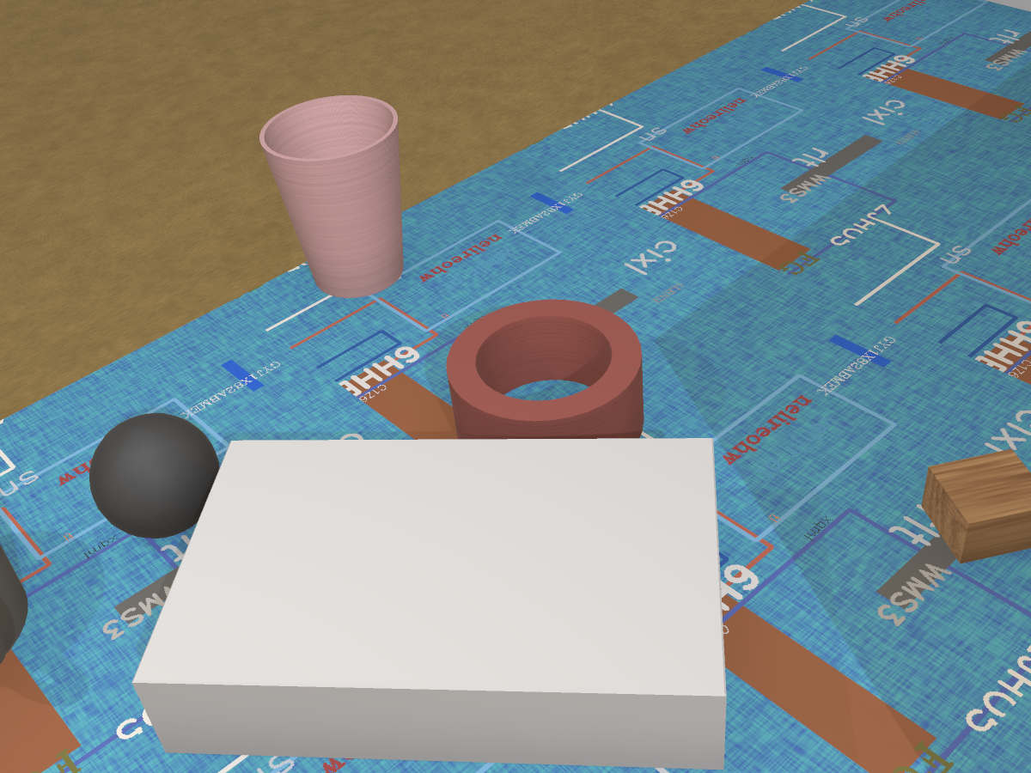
Operator: Estimate the camera's range to the cup at (341,190). In millimetres, please.
Robot: 742
Operator: The box at (449,605) or pixel (294,261), which one's closer?
Robot: box at (449,605)
Operator: The block at (980,505) is how far from the camera, in millimetres?
Robot: 571
Operator: How far away from the viewer does pixel (739,33) sit, in millimetres?
Robot: 3239
Operator: Roughly how far is the cup at (341,190) from pixel (369,261) in the actual scene, in millimetres?
Robot: 61
Operator: camera distance: pixel (334,667) less than pixel (290,239)? (Y/N)
Robot: Y
Operator: What is the direct line distance between the block at (980,505) and the box at (449,605), in millimetres?
Robot: 260
Operator: Which one's nearer, pixel (369,261) or pixel (139,676)?
Robot: pixel (139,676)
